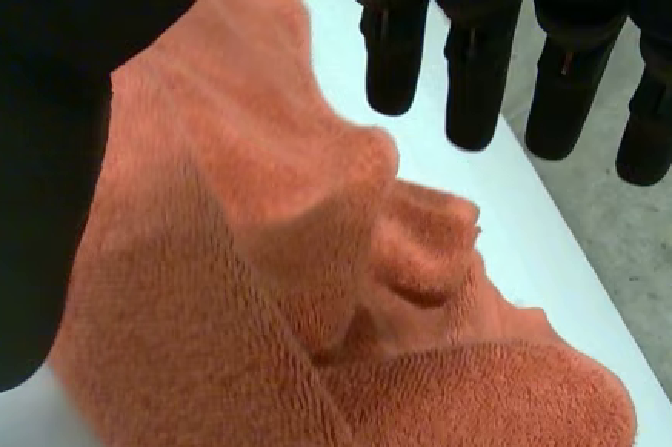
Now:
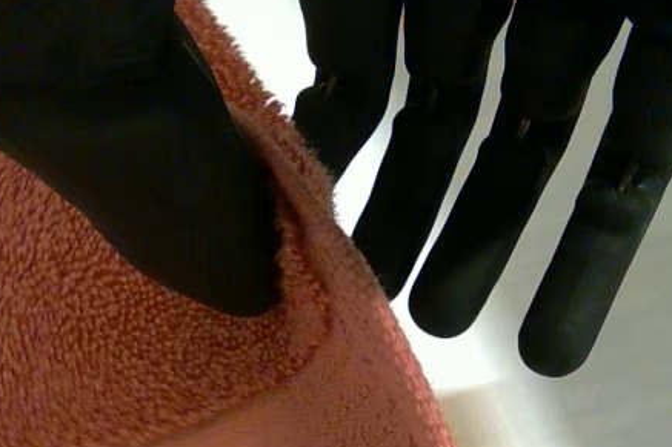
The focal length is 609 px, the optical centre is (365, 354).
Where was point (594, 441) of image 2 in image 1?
out of view
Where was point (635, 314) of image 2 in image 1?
out of view
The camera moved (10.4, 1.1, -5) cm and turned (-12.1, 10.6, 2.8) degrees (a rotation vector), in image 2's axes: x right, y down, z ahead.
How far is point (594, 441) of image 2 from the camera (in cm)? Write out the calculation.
In image 1: out of view, so can't triangulate
Estimated depth ≈ 49.0 cm
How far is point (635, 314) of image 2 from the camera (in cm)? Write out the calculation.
In image 1: out of view, so can't triangulate
Estimated depth ≈ 48.7 cm
